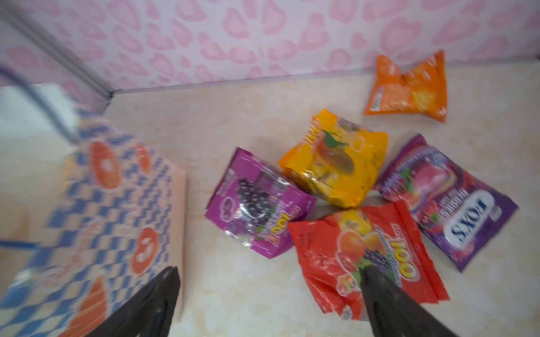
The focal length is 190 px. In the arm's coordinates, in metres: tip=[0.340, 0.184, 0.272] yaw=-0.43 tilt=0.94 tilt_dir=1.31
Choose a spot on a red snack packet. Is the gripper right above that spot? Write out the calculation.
Red snack packet: pixel (362, 236)
Spot straight below the gripper: (300, 271)
Error right in the image ≈ 0.093 m
Error up in the image ≈ 0.040 m
Image right, in the arm's axes = (cos(yaw), sin(yaw)) = (cos(-0.43), sin(-0.43)) = (0.909, -0.417)
Image up, in the arm's axes = (-sin(yaw), cos(yaw)) = (0.417, 0.909)
Move = error right × image right + error up × image up = 0.093 × (0.909, -0.417) + 0.040 × (0.417, 0.909) = (0.101, -0.002) m
New position = tip + move = (0.340, 0.184) + (0.101, -0.002) = (0.441, 0.182) m
Length of the move = √(0.101² + (-0.002)²) = 0.101 m
Lined up (within 0.02 m)? 0.101 ≥ 0.02, so no
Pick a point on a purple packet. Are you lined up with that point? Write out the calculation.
Purple packet: pixel (460, 212)
Spot straight below the gripper: (300, 271)
Error right in the image ≈ 0.242 m
Error up in the image ≈ 0.071 m
Image right, in the arm's axes = (cos(yaw), sin(yaw)) = (cos(-0.43), sin(-0.43)) = (0.909, -0.417)
Image up, in the arm's axes = (-sin(yaw), cos(yaw)) = (0.417, 0.909)
Move = error right × image right + error up × image up = 0.242 × (0.909, -0.417) + 0.071 × (0.417, 0.909) = (0.250, -0.036) m
New position = tip + move = (0.340, 0.184) + (0.250, -0.036) = (0.590, 0.148) m
Length of the move = √(0.250² + (-0.036)²) = 0.253 m
Lined up (within 0.02 m)? 0.253 ≥ 0.02, so no
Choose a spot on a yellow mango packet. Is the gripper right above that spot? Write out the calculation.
Yellow mango packet: pixel (334, 164)
Spot straight below the gripper: (300, 271)
Error right in the image ≈ 0.071 m
Error up in the image ≈ 0.148 m
Image right, in the arm's axes = (cos(yaw), sin(yaw)) = (cos(-0.43), sin(-0.43)) = (0.909, -0.417)
Image up, in the arm's axes = (-sin(yaw), cos(yaw)) = (0.417, 0.909)
Move = error right × image right + error up × image up = 0.071 × (0.909, -0.417) + 0.148 × (0.417, 0.909) = (0.126, 0.105) m
New position = tip + move = (0.340, 0.184) + (0.126, 0.105) = (0.466, 0.289) m
Length of the move = √(0.126² + 0.105²) = 0.164 m
Lined up (within 0.02 m)? 0.164 ≥ 0.02, so no
